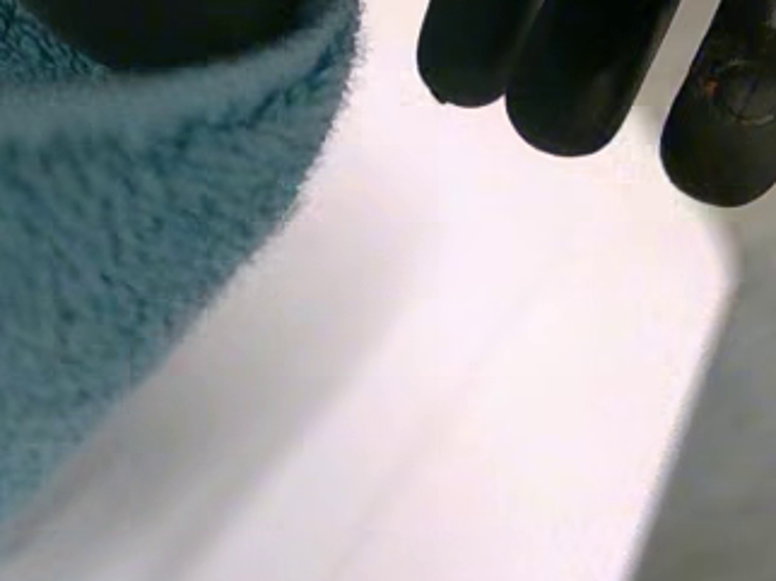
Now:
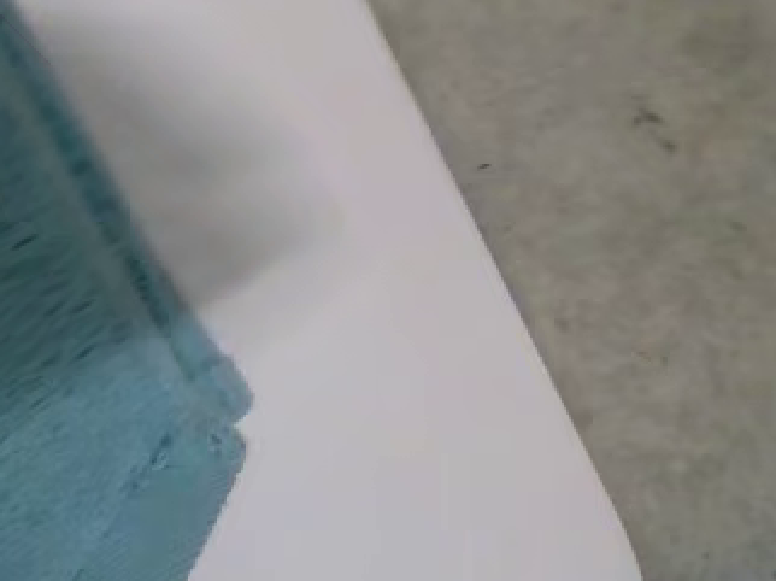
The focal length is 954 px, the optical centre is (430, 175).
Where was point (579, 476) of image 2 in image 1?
[669, 181]
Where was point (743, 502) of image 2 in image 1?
out of view
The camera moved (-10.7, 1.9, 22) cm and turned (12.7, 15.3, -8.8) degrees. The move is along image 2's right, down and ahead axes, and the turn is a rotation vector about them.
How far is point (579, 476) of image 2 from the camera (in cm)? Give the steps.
In image 1: (669, 181)
Lens distortion: small
With the camera's turn undone = (669, 181) rotated by (-12.7, -15.3, 8.8) degrees = (392, 411)
Shift in x = 392 - 579 = -187 px
Pixels from centre = 392 - 430 = -38 px
Depth = (focal length × move right - pixels from centre × move ahead) / shift = (954 × (-10.7) - (-38) × 22) / (-187) = (-10207.8 - (-836)) / (-187) = -9371.8 / (-187) = 50.1 cm
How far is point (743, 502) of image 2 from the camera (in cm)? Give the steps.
In image 1: out of view, so can't triangulate
Estimated depth ≈ 50.9 cm
